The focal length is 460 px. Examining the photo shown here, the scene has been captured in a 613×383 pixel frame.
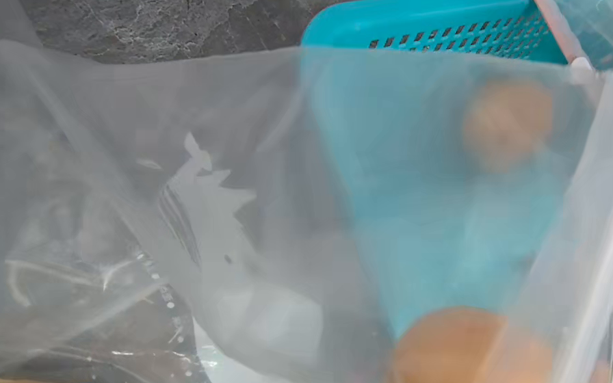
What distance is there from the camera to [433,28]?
27.0 cm

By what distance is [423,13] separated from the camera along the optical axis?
25.7 cm

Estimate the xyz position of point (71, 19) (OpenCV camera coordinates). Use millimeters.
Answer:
(-125, -89, 322)

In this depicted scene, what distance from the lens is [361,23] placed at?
249 millimetres

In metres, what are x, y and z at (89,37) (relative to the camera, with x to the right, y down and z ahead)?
(-0.116, -0.081, 0.322)

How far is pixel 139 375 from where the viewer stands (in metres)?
0.284

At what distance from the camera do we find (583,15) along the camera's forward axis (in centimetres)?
28.3

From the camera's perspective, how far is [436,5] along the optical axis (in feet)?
0.852

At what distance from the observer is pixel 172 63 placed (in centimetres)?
32.4

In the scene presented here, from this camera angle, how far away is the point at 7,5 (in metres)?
0.315

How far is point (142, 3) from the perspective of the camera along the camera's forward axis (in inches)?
13.14
